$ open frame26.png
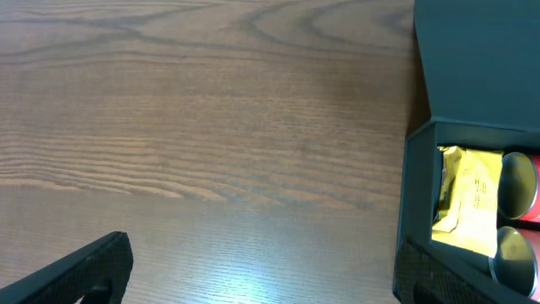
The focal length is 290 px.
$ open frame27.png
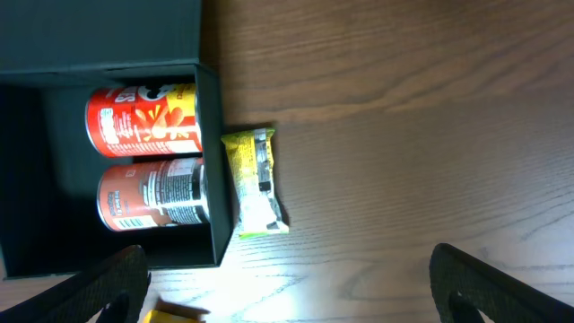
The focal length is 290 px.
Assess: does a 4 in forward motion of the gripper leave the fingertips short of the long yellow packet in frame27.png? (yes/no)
yes

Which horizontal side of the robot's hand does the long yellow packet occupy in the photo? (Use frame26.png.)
right

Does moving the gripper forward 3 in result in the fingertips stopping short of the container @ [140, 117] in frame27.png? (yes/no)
yes

